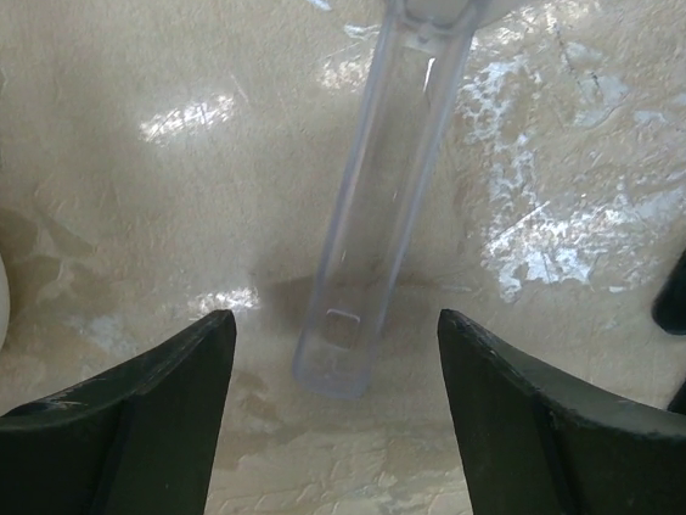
Depth estimate for the spot at x=472, y=477, please. Answer in cm. Leave out the unit.
Answer: 11.3
Depth estimate for the spot at x=79, y=267, please. Answer in cm. Leave out the unit.
Answer: 17.3
Depth estimate for the spot at x=40, y=144, please. Answer in cm. Leave out the unit.
Answer: 16.1
